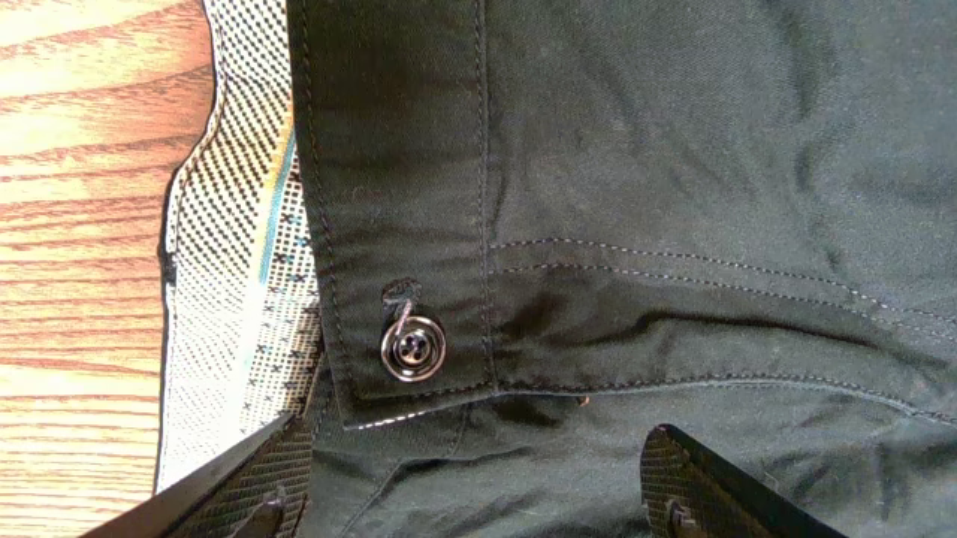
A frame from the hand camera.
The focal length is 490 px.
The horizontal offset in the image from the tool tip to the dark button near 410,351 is 0.7 in to the left.
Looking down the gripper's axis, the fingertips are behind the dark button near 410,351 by 1.7 in.
